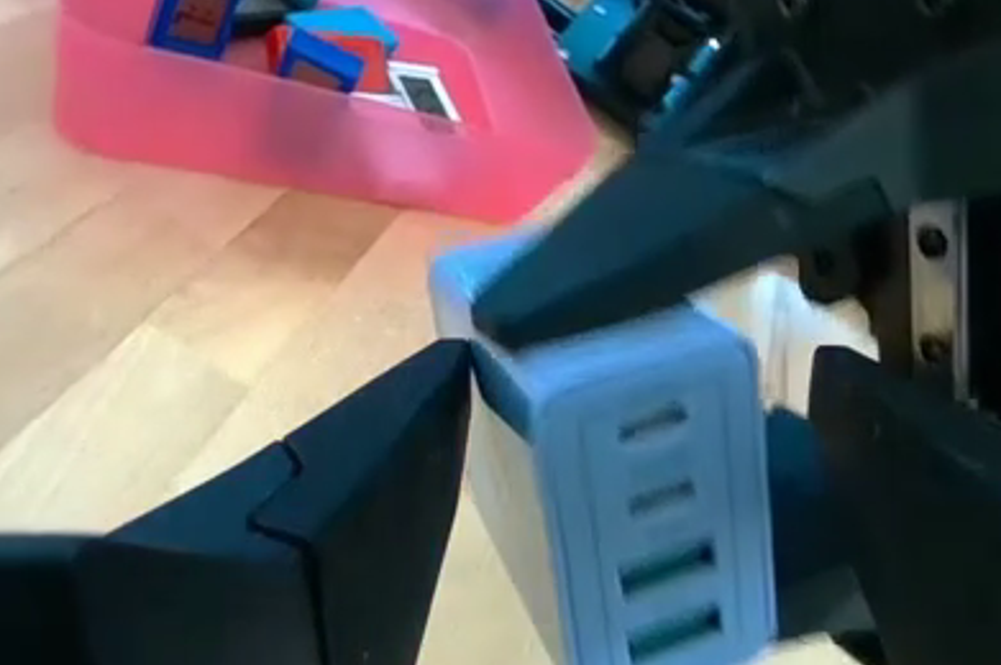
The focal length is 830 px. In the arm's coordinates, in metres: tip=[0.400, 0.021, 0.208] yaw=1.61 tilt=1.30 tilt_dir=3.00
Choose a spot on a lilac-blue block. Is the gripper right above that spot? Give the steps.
Lilac-blue block: at (631, 456)
Where the gripper would land: (637, 377)
Gap right in the image ≈ -0.007 m
Gap up in the image ≈ -0.019 m
Image right, in the arm's axes = (cos(yaw), sin(yaw)) = (cos(1.61), sin(1.61)) = (-0.039, 0.999)
Image up, in the arm's axes = (-sin(yaw), cos(yaw)) = (-0.999, -0.039)
Move = gap right × image right + gap up × image up = -0.007 × (-0.039, 0.999) + (-0.019) × (-0.999, -0.039) = (0.019, -0.006) m
Goal = tip + move = (0.400, 0.021) + (0.019, -0.006) = (0.419, 0.015) m
Distance to move = √(0.019² + (-0.006)²) = 0.01992 m
Lined up (within 0.02 m)? 0.01992 < 0.02, so yes
